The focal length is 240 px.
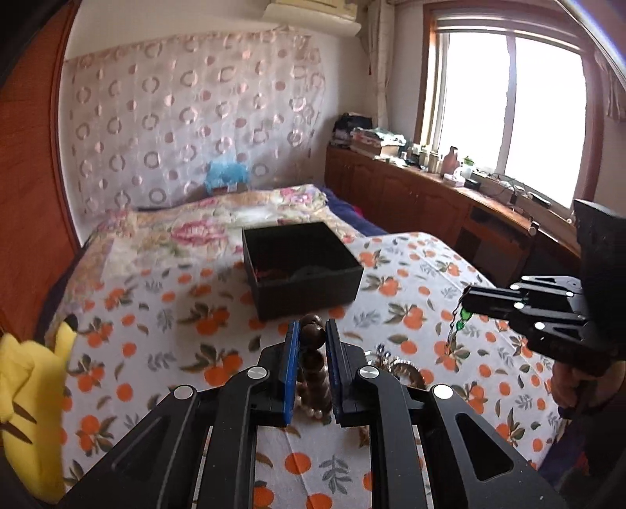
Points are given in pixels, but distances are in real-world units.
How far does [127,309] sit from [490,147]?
2103 millimetres

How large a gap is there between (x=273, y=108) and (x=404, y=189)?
4.260 ft

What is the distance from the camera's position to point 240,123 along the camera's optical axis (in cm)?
171.3

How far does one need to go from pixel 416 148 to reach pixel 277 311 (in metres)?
1.932

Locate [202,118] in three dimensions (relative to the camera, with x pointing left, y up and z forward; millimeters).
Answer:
(893, 1201, 1527)

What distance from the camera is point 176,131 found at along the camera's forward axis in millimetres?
1471

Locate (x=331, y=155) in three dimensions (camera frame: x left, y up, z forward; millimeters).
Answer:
(-184, 1068, 2145)

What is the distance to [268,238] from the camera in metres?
0.349

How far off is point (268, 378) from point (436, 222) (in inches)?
60.34

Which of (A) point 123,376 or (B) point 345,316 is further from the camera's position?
(B) point 345,316

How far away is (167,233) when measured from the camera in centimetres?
100.5

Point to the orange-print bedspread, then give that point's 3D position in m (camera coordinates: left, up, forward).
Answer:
(157,325), at (0.191, -0.072, 0.244)

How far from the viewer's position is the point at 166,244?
0.917 m

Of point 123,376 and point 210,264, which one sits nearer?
point 123,376

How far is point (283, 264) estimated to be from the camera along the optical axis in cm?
36.2

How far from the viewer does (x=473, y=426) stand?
47 millimetres

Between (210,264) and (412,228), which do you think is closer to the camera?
(210,264)

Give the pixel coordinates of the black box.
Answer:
(301, 268)

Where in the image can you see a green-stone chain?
(460, 319)

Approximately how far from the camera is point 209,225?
109.3 centimetres
